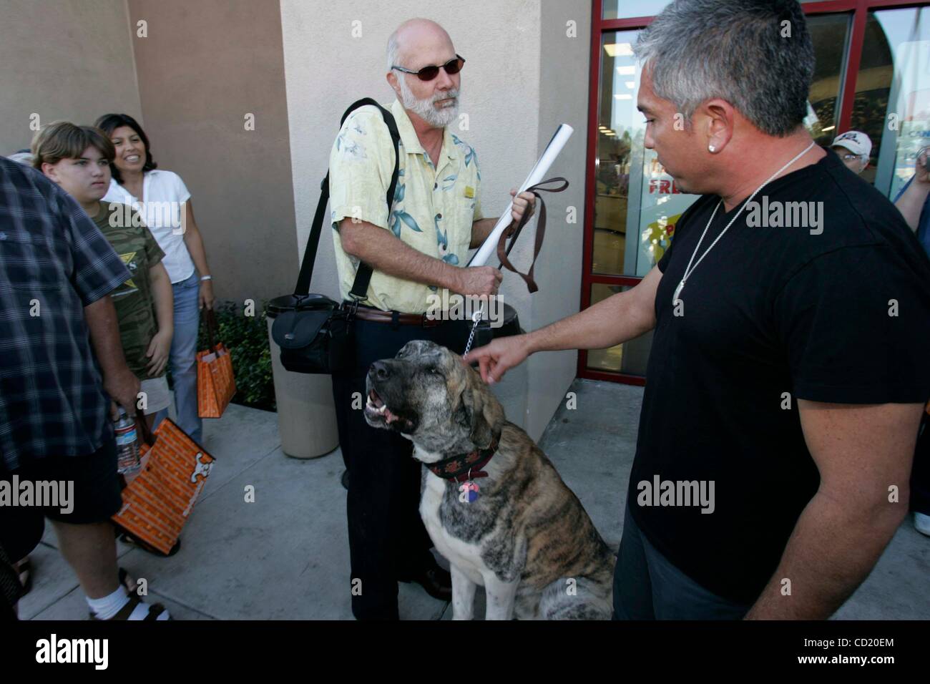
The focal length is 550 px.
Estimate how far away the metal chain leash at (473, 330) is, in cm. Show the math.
Endpoints: (478, 309), (468, 353)
Real size: about 19.7 cm
Apparent size = sqrt((478 - 468)^2 + (353 - 309)^2) = 45 px
Distance = focal length * real size / apparent size = 550 * 19.7 / 45 = 240.8 cm
